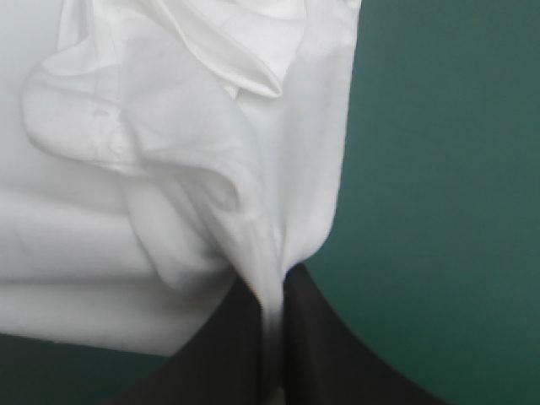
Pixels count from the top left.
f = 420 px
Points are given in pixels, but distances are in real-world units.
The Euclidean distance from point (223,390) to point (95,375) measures 23.1 cm.
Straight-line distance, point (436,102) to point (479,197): 6.5 cm.
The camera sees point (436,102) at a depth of 25.3 cm.
